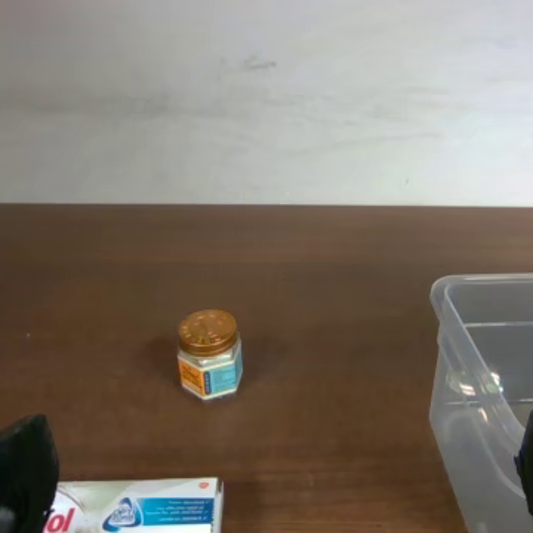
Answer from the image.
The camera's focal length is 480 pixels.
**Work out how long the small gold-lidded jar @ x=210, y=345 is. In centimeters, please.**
6.1

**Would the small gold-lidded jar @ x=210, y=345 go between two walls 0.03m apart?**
no

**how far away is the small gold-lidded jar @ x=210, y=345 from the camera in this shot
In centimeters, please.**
31.8

